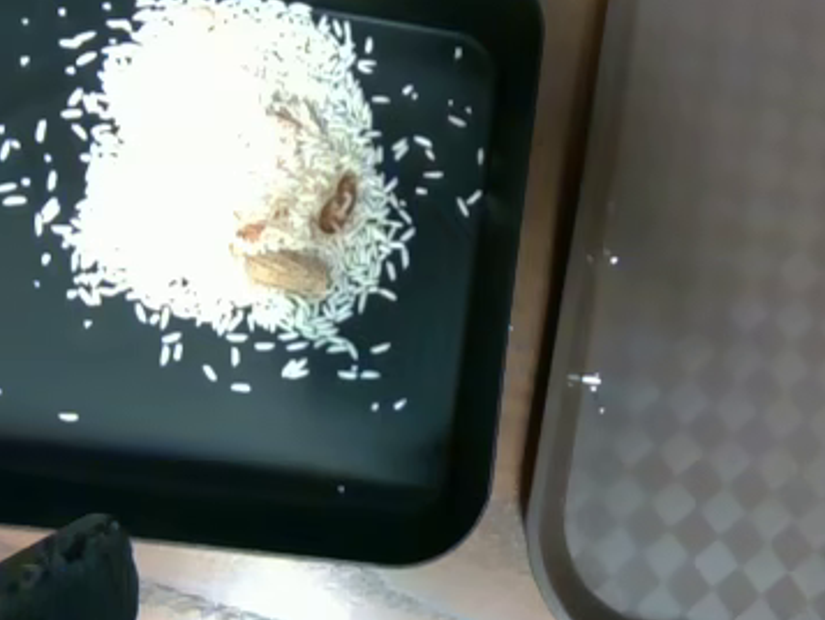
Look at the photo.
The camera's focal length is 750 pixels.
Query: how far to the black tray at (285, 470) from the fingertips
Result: 16.2 centimeters.
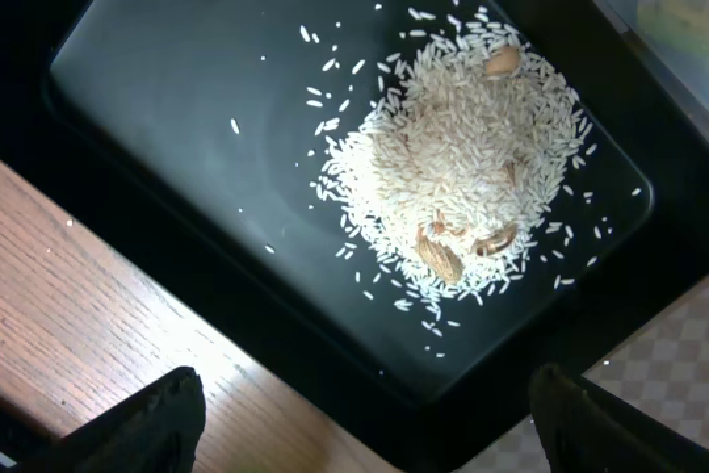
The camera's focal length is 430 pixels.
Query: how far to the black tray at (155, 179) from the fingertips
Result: 15.5 centimeters.
